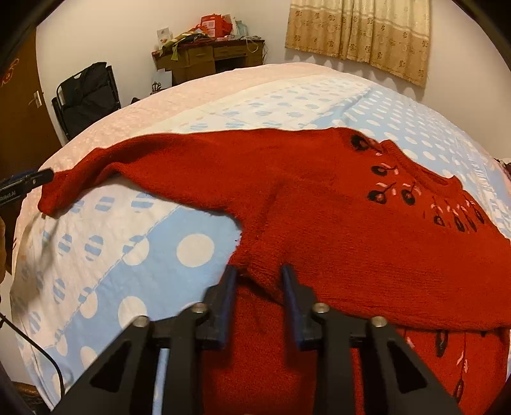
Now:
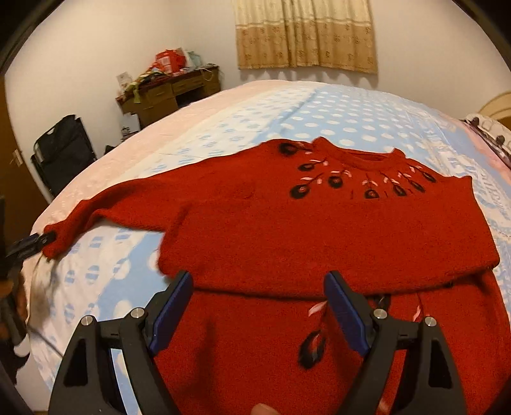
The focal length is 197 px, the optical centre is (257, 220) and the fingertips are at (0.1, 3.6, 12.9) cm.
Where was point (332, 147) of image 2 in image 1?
[402, 155]
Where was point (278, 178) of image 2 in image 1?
[353, 175]
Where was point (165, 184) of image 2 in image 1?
[209, 147]
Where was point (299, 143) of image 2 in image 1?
[371, 140]
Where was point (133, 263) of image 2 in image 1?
[153, 245]
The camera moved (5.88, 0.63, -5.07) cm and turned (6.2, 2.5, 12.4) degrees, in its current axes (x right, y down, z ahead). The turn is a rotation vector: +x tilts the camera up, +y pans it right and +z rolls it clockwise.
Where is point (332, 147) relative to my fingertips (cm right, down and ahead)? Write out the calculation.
Match in image 1: (402, 155)
Lens distortion: too large to triangulate
Depth ≈ 29.3 cm
Right of the camera ≈ 12.4 cm
Down from the camera ≈ -12.0 cm
Offset = (right, down, depth) − fingertips = (12.4, -12.0, 29.3) − (0.1, 3.6, 12.9) = (12.3, -15.6, 16.4) cm
Between the fingers? no
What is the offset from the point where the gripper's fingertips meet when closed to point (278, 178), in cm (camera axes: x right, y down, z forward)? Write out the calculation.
Match in image 1: (353, 175)
Lens distortion: too large to triangulate
Depth ≈ 25.4 cm
Right of the camera = (x − centre x) × depth ÷ focal length = (278 − 257) × 25.4 ÷ 197 = 2.7 cm
Down from the camera = (y − centre y) × depth ÷ focal length = (178 − 220) × 25.4 ÷ 197 = -5.4 cm
Offset = (right, down, depth) − fingertips = (2.7, -5.4, 25.4) − (0.1, 3.6, 12.9) = (2.6, -9.0, 12.5) cm
Between the fingers? no
